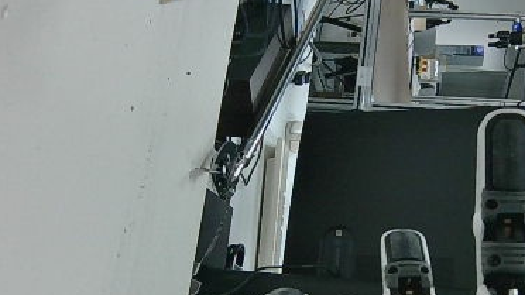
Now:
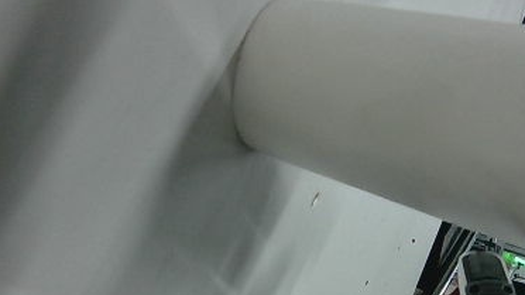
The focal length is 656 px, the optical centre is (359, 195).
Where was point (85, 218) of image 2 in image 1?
out of view
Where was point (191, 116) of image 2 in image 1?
out of view
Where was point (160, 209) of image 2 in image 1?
out of view
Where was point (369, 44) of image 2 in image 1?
out of view
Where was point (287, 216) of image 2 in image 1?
out of view
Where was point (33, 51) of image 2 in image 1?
out of view
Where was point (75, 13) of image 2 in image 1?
out of view
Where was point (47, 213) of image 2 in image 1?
out of view
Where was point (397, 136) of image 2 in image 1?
out of view
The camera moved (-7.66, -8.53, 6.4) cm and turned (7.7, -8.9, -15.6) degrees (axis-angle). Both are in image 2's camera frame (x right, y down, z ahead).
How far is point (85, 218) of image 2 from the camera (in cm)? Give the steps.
Same point in image 1: out of view, so can't triangulate
Depth by eye ≈ 15.8 cm
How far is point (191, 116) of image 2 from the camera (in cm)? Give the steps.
Same point in image 1: out of view, so can't triangulate
Depth by eye ≈ 18.6 cm
